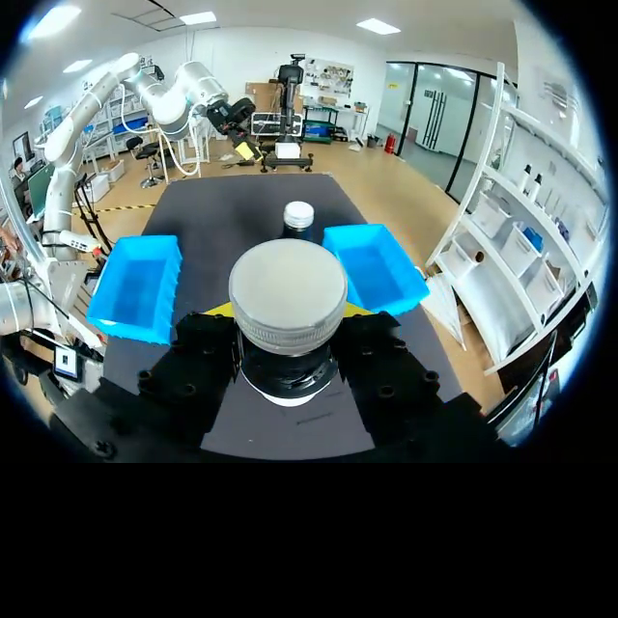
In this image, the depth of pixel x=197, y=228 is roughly 514mm.
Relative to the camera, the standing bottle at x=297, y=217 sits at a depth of 275mm.
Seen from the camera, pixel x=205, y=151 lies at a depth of 2782mm.
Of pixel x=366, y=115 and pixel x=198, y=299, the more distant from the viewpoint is pixel x=366, y=115.
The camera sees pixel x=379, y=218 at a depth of 2032mm.
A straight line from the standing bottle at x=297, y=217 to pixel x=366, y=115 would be 4943mm long.
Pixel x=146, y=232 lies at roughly 467mm from the camera.
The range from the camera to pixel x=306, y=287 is 69mm.
